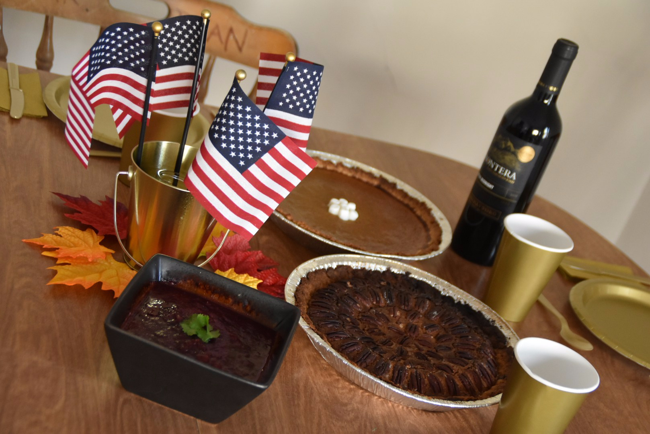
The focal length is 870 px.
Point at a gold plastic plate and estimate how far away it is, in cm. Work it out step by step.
Location: (61, 111)
Opposite edges: (45, 86), (122, 140)
Span in the image = √((122 - 45)² + (140 - 86)²) = 94 px
Physical span ≈ 12.4 cm
Distance = focal length · physical span / span in the image = 870 · 12.4 / 94 = 114.8 cm
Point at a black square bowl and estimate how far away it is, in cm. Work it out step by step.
Location: (184, 369)
Opposite edges: (110, 344), (285, 352)
Span in the image = √((285 - 110)² + (352 - 344)²) = 175 px
Physical span ≈ 15.2 cm
Distance = focal length · physical span / span in the image = 870 · 15.2 / 175 = 75.6 cm
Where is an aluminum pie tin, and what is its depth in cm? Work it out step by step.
Location: (361, 373)
Opposite edges: (290, 275), (499, 394)
Span in the image = √((499 - 290)² + (394 - 275)²) = 241 px
Physical span ≈ 24.8 cm
Distance = focal length · physical span / span in the image = 870 · 24.8 / 241 = 89.5 cm
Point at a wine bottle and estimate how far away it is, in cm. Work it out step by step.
Location: (514, 162)
Opposite edges: (467, 259), (571, 41)
Span in the image = √((571 - 467)² + (259 - 41)²) = 242 px
Physical span ≈ 29.3 cm
Distance = focal length · physical span / span in the image = 870 · 29.3 / 242 = 105.3 cm
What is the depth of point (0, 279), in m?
0.837
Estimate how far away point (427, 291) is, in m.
0.997
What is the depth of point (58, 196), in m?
0.973
